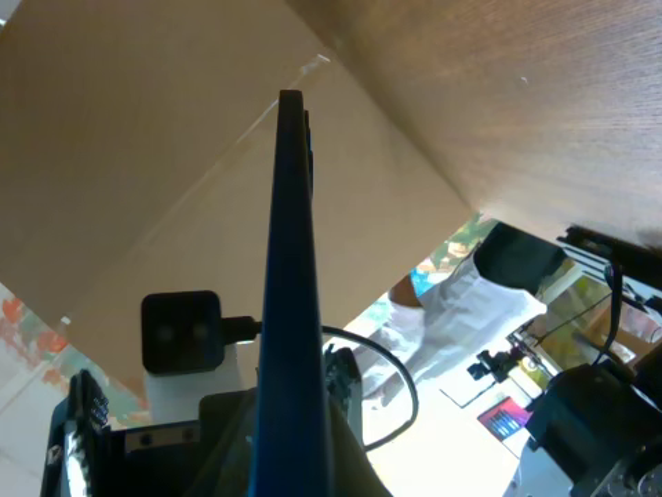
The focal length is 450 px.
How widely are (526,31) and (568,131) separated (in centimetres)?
9.4

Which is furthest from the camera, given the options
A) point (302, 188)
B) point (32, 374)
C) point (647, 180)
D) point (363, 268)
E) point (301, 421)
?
point (32, 374)

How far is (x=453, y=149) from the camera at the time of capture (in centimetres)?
65.5

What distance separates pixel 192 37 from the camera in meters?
0.713

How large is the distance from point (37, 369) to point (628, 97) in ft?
8.708

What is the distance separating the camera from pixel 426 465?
2.842m

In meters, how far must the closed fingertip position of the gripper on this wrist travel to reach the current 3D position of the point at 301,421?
0.036

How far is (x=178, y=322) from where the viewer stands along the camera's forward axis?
24.2 cm

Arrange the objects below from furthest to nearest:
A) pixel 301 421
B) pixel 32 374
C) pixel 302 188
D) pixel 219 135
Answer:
pixel 32 374 → pixel 219 135 → pixel 302 188 → pixel 301 421

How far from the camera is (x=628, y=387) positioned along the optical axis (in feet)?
1.112

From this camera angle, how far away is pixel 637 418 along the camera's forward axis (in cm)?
31.3

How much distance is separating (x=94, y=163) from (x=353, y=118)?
46.2 cm

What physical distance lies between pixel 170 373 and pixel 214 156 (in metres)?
0.591

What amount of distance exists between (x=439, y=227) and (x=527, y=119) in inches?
18.56

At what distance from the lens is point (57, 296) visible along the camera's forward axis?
2.679ft

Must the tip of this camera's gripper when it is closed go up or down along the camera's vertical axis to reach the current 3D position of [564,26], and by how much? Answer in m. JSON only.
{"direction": "up", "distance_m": 0.160}

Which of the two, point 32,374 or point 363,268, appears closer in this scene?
point 363,268

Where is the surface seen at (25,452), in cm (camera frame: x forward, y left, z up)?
(218.0, 156.8, -104.6)

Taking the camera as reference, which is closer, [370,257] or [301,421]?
[301,421]

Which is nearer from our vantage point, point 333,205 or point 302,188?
point 302,188

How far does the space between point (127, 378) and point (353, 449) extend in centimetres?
92.5

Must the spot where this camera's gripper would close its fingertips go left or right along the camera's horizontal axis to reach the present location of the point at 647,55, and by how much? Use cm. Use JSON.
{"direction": "right", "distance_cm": 16.4}

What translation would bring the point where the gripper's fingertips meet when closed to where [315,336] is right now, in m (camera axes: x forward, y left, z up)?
(-0.022, -0.004, 0.020)

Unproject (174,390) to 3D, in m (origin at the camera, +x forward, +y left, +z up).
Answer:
(0.239, 0.086, -0.077)

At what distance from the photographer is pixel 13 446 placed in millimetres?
2129

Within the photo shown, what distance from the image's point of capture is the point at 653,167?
303mm

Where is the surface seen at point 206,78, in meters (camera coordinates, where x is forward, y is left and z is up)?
(0.730, 0.208, 0.283)
